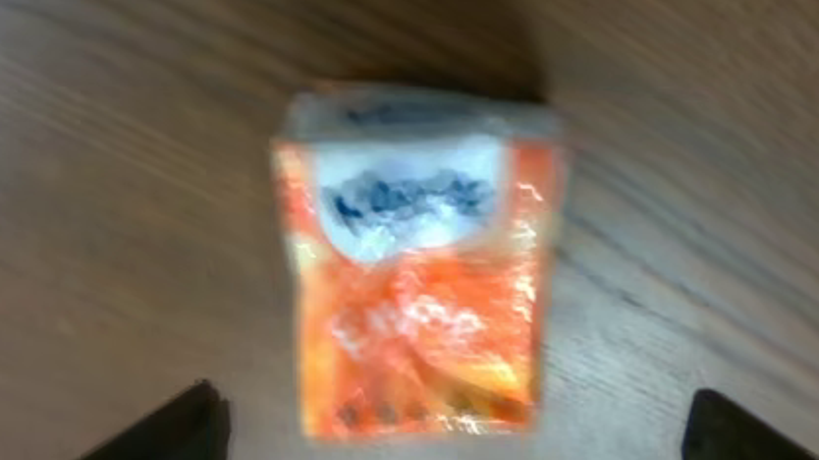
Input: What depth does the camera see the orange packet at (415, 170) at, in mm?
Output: around 119 mm
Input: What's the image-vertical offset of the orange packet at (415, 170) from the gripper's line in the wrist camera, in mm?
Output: up by 25 mm
